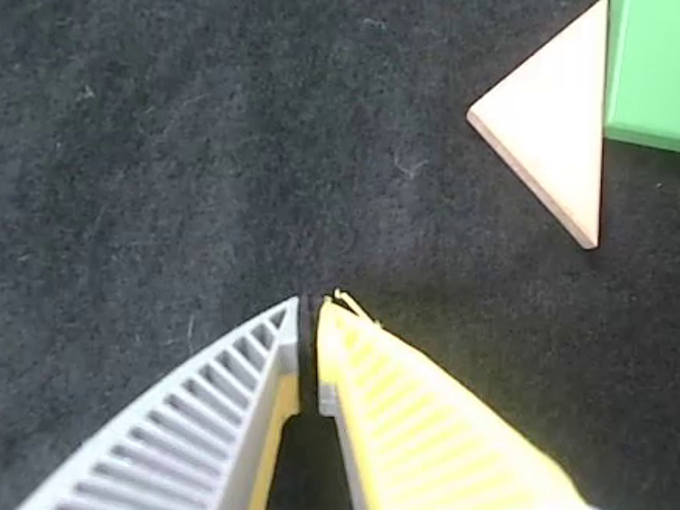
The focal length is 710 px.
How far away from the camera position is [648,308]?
0.139m

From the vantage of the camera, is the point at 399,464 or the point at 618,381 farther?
the point at 618,381

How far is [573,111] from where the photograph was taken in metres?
0.137

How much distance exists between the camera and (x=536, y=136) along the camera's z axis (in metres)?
0.137

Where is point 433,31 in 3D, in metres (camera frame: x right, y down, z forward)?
(0.019, -0.045, 0.139)

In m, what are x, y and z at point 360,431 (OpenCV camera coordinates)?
(0.003, 0.024, 0.098)

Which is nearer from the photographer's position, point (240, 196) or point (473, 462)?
point (473, 462)

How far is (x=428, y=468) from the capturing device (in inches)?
3.49

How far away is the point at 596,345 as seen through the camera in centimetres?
13.8

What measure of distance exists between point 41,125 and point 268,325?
6.2 centimetres

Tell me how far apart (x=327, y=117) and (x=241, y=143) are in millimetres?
18

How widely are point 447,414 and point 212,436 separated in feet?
0.104

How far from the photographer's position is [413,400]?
10.1cm

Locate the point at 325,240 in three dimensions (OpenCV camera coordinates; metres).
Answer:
(-0.003, -0.003, 0.138)

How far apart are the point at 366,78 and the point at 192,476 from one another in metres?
0.083

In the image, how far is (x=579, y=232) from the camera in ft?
0.451

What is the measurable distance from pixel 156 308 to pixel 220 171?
29 millimetres

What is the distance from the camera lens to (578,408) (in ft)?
0.446

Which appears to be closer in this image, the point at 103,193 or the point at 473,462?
the point at 473,462

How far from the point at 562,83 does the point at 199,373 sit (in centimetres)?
8.7

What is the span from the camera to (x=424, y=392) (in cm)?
10.2
